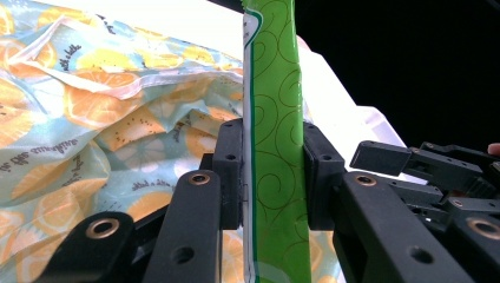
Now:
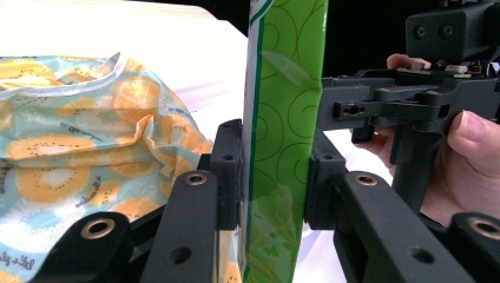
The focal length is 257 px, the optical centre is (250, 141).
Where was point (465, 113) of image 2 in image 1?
out of view
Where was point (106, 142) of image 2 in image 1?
hidden
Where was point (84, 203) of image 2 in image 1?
hidden
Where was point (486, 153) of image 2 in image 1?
out of view
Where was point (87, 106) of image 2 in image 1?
hidden
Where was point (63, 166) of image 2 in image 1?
[215, 136]
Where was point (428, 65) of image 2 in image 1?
out of view
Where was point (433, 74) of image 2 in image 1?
out of view
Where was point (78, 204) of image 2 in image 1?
hidden
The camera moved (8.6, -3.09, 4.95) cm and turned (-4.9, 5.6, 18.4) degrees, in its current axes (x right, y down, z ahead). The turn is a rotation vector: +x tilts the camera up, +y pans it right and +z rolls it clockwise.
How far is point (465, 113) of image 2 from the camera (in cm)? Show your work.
Same point in image 1: out of view, so can't triangulate
Depth ≈ 14.0 cm
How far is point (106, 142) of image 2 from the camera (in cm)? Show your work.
Same point in image 1: hidden, so can't triangulate
Depth ≈ 20.1 cm
